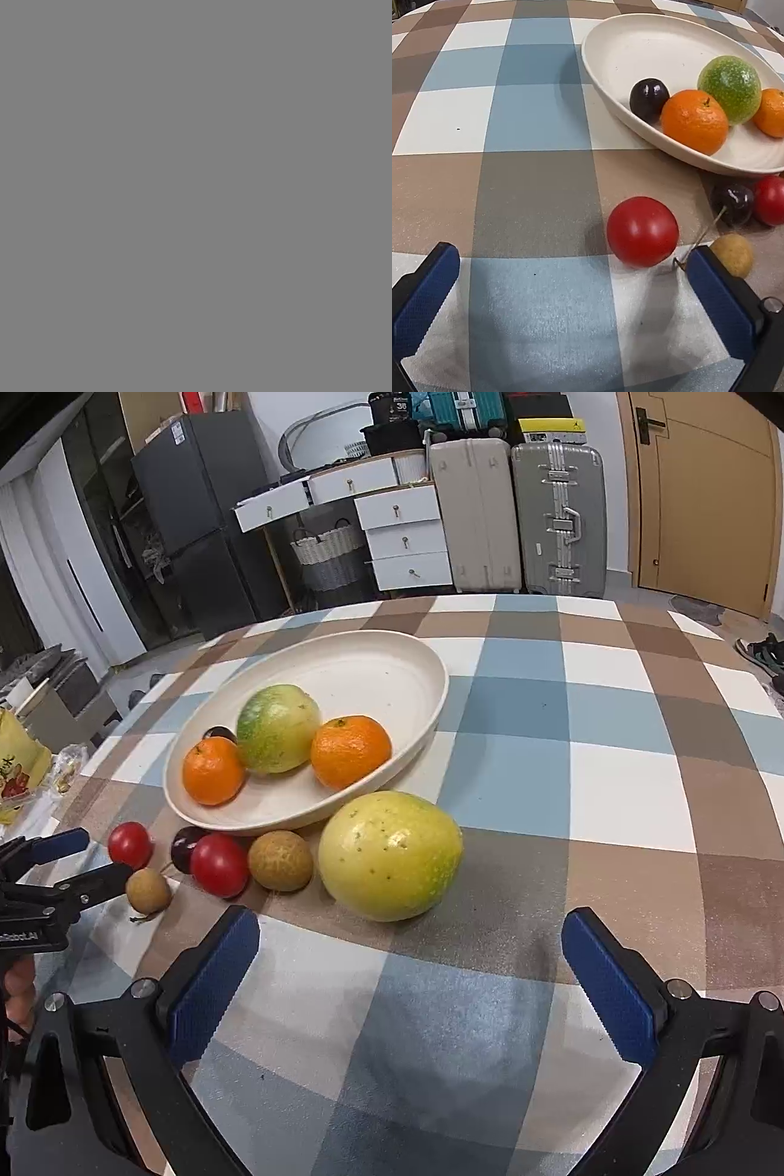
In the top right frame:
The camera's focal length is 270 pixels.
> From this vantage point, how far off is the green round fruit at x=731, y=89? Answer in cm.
It's about 15.0 cm away.
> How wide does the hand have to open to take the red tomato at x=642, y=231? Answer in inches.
Roughly 1.2 in.
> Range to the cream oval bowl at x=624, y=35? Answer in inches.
The camera is 9.3 in from the cream oval bowl at x=624, y=35.
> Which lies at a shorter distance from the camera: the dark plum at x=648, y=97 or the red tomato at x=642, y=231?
The red tomato is closer.
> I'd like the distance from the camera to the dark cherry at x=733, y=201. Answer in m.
It's 0.127 m away.
